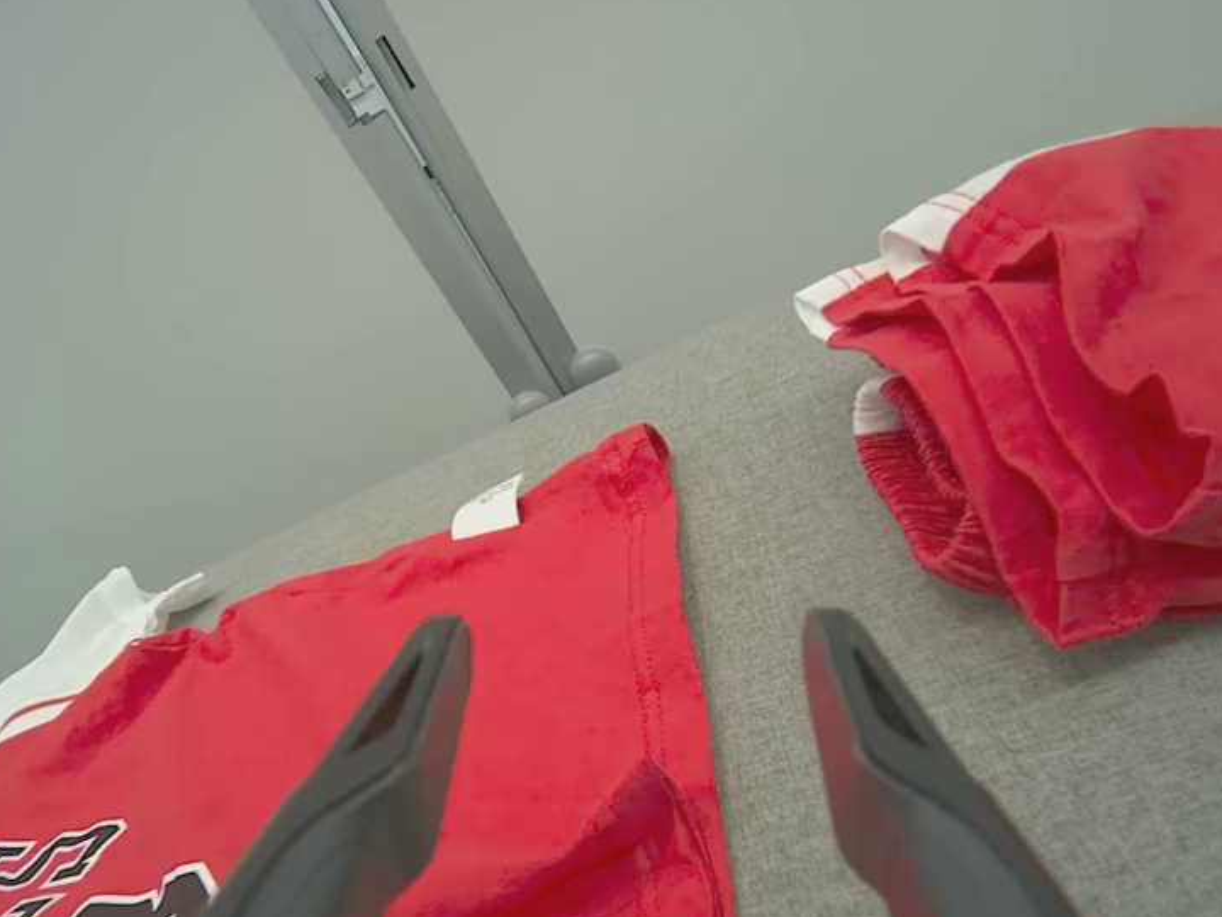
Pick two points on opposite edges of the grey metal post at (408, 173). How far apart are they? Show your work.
Actual span ~ 6.9 cm
Edges: (377, 194), (460, 141)
Span in pixels = sqrt((460 - 377)**2 + (194 - 141)**2) = 98 px
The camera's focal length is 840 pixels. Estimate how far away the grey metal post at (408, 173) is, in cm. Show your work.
Depth = focal length * actual span / span in pixels = 840 * 6.9 / 98 = 59.1 cm
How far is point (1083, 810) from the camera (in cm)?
15.3
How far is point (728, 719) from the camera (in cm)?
20.1
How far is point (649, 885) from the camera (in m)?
0.176
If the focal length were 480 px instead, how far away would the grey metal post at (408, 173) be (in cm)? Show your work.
Depth = focal length * actual span / span in pixels = 480 * 6.9 / 98 = 33.8 cm
